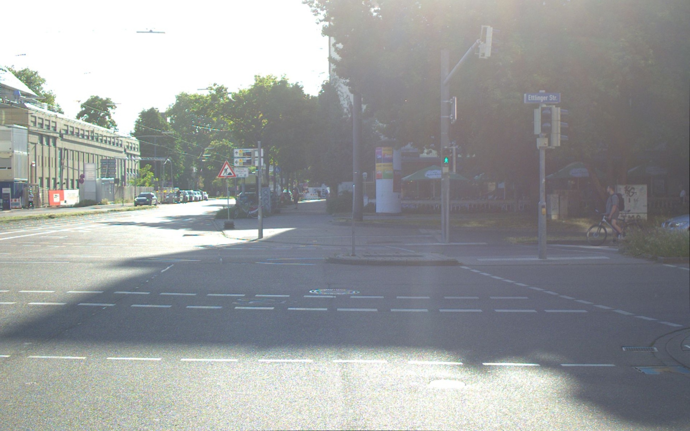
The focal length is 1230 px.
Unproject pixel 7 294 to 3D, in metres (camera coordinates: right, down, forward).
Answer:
(-4.87, 1.21, 17.87)

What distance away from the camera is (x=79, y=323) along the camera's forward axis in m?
14.3

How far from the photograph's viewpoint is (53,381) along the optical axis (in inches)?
395

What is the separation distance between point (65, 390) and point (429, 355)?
3.85 meters

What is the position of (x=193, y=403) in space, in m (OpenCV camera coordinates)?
(-1.12, 1.43, 9.20)

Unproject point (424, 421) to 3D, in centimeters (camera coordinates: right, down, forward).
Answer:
(57, 146, 861)

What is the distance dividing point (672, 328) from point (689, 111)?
29.9 m

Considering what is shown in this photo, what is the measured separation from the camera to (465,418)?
8787 millimetres

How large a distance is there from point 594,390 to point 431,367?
170 cm

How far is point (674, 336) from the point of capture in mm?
13891

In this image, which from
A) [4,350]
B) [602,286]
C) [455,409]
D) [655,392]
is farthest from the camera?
[602,286]

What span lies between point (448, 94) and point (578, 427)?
3728 cm

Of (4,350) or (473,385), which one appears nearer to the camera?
(473,385)

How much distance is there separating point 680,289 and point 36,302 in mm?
9913

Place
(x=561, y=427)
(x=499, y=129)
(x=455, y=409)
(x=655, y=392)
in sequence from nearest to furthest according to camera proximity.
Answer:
(x=561, y=427)
(x=455, y=409)
(x=655, y=392)
(x=499, y=129)

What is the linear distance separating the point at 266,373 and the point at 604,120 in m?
34.7

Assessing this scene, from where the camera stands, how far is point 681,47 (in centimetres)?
4191

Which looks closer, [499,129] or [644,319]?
[644,319]

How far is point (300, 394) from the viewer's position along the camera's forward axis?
953cm

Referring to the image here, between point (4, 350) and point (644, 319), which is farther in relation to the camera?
point (644, 319)

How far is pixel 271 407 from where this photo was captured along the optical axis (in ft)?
29.7

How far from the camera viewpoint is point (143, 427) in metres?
8.13

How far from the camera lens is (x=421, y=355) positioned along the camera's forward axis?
1213 cm
